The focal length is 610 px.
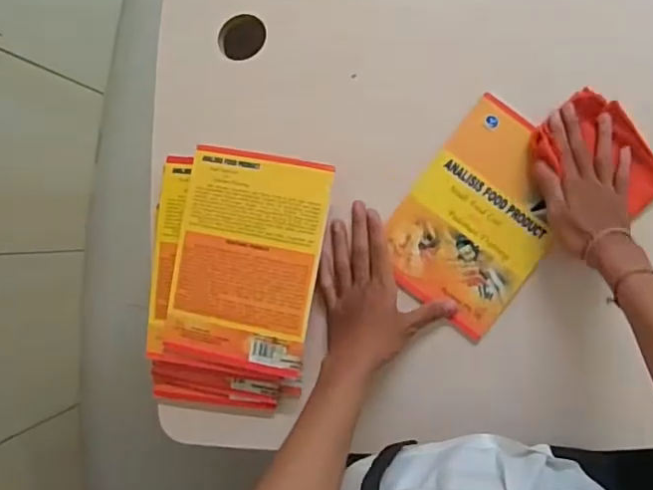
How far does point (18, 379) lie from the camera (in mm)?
1371

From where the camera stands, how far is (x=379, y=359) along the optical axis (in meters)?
0.597

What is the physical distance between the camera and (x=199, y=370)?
0.689 m

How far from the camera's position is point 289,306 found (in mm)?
651

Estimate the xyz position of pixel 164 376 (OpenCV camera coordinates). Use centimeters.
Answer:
(-19.6, 15.5, 70.4)

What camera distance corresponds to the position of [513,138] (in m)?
0.653

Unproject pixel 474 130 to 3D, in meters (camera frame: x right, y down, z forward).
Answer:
(0.164, -0.129, 0.661)

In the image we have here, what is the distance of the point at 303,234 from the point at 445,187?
165 millimetres

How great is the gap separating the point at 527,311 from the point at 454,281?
91 millimetres

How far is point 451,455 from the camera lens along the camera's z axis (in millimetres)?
570

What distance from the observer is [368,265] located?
0.664 m

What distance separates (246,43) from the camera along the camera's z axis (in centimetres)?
70.3

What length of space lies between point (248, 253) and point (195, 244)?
64 mm

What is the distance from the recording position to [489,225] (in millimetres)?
659

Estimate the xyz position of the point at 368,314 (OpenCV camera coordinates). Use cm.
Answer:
(4.2, 7.0, 61.4)
